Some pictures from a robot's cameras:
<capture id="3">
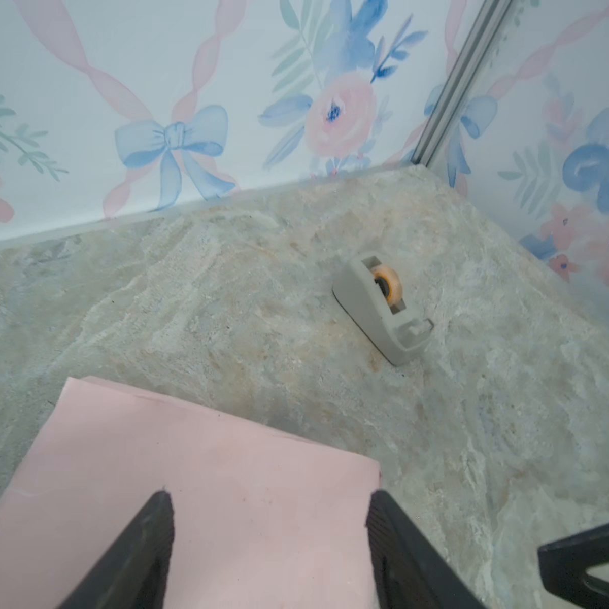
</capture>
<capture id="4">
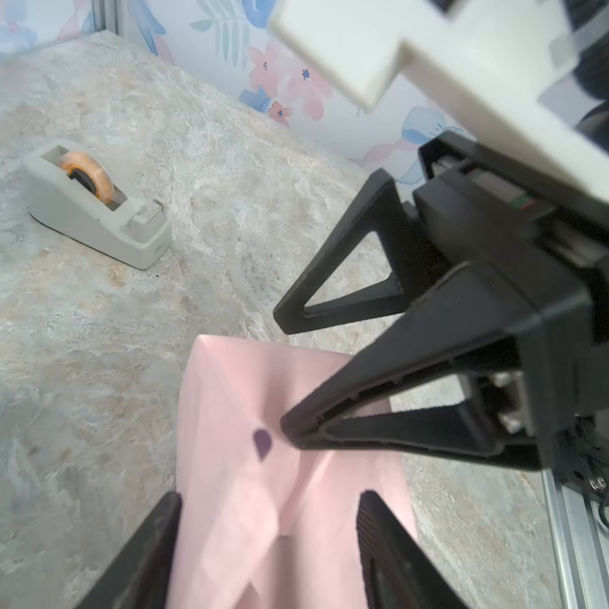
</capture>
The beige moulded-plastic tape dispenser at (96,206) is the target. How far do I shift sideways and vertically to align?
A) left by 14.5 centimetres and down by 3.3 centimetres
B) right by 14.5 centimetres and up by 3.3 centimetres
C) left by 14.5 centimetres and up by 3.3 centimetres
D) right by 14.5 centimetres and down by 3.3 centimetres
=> C
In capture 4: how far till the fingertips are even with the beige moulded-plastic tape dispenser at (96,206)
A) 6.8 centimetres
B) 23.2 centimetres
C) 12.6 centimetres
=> B
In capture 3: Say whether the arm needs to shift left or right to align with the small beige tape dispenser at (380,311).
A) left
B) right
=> B
